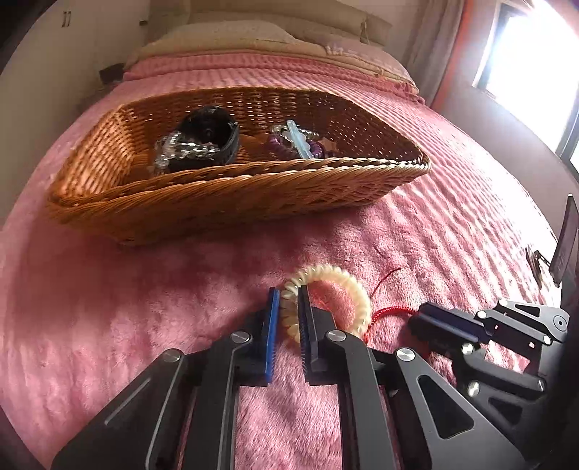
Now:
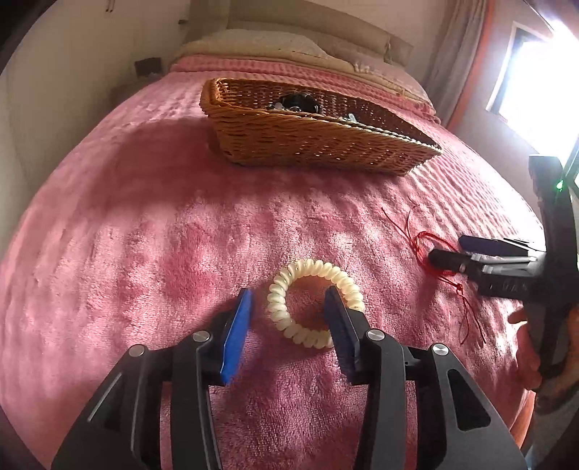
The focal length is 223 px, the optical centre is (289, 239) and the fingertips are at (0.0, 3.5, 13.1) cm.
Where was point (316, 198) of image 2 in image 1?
[216, 293]
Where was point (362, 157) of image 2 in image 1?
[294, 201]
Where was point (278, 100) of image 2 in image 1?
[181, 125]
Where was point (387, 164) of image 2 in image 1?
[343, 198]
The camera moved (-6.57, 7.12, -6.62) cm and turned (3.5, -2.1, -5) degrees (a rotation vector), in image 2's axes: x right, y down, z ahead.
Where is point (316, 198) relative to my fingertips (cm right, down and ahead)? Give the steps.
In image 1: (216, 293)
Lens distortion: small
Corrected for the turn = (216, 293) rotated by (-3.5, 2.1, 5) degrees = (219, 301)
Parallax in y = 301 - 198 = 103 px
Pixels from centre = 301 - 239 = 62 px
Depth = (focal length * move down - pixels from centre * move ahead) / parallax = (223 * 7.12 - 62 * (-6.62)) / 103 = (1587.76 - (-410.44)) / 103 = 1998.2 / 103 = 19.4 cm
Right of the camera = (x - centre x) * depth / focal length = (316 - 289) * 19.4 / 223 = 2.3 cm
Down from the camera = (y - centre y) * depth / focal length = (198 - 239) * 19.4 / 223 = -3.6 cm
Offset = (right, down, depth) - fingertips = (2.3, -3.6, 19.4) - (0.0, 3.5, 13.1) = (2.3, -7.1, 6.3) cm
Is that point where the fingertips would close? no
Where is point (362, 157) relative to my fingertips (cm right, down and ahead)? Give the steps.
In image 1: (294, 201)
Lens distortion: too large to triangulate
Depth: about 21.3 cm
Right of the camera: about 7.6 cm
Down from the camera: about -8.5 cm
Offset = (right, down, depth) - fingertips = (7.6, -8.5, 21.3) - (0.0, 3.5, 13.1) = (7.6, -12.0, 8.2) cm
Is that point where the fingertips would close? no
